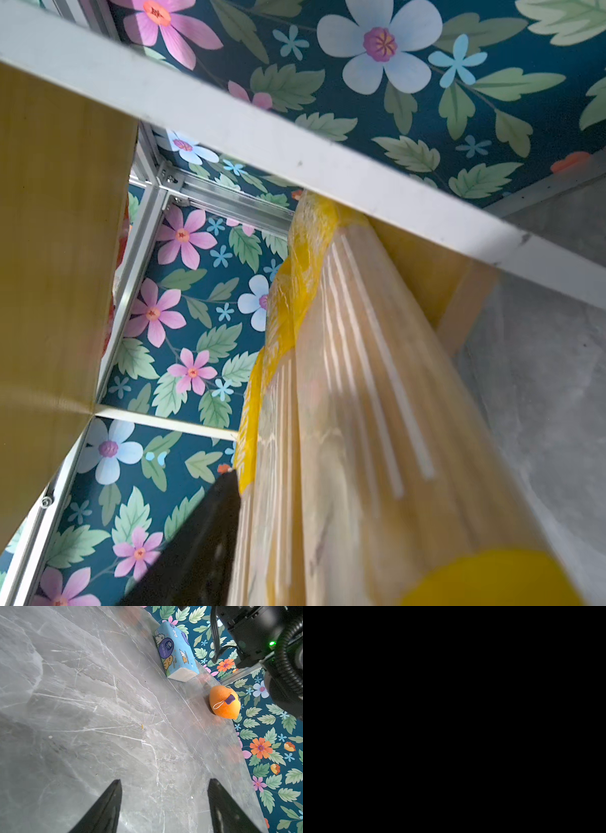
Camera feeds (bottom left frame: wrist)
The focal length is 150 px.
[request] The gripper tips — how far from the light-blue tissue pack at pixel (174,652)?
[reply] That's about 32.2 centimetres.
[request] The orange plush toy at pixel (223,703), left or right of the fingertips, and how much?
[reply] Maybe 19.1 centimetres right.
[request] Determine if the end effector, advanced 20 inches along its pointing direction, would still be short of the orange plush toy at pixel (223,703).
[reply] no
